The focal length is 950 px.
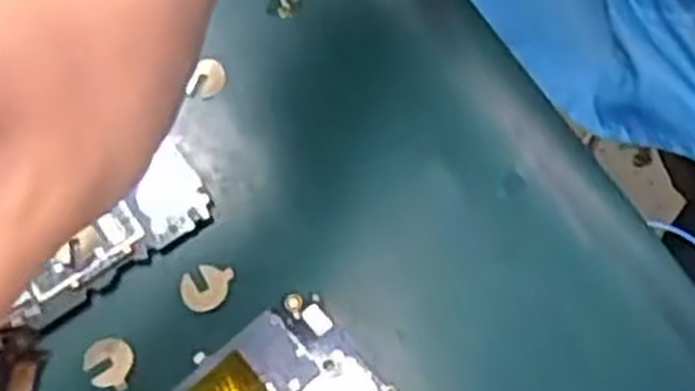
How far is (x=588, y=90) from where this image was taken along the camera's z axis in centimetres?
59.0

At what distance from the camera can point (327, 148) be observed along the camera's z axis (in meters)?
0.47

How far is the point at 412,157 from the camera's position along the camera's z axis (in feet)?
1.41

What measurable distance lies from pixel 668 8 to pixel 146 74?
0.38 m

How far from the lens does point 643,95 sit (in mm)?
545

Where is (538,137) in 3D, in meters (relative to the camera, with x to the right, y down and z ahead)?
(0.080, -0.024, 0.388)

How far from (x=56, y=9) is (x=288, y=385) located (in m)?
0.19

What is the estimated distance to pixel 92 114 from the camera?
23.3cm

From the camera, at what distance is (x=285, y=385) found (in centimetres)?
36.9

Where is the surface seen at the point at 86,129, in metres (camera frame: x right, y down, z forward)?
(-0.060, -0.016, 0.233)

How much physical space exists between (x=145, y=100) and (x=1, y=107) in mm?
33

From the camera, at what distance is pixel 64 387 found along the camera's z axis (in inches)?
15.19

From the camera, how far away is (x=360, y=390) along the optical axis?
14.48 inches

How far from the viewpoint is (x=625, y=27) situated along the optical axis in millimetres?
540

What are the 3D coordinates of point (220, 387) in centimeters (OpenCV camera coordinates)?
(-4.5, 7.1, 37.1)
